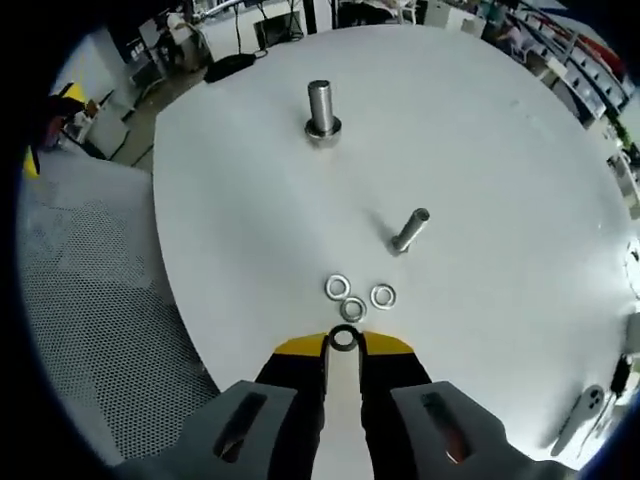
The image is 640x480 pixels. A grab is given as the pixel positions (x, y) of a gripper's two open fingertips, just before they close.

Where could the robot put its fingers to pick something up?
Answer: [[296, 117], [346, 106]]

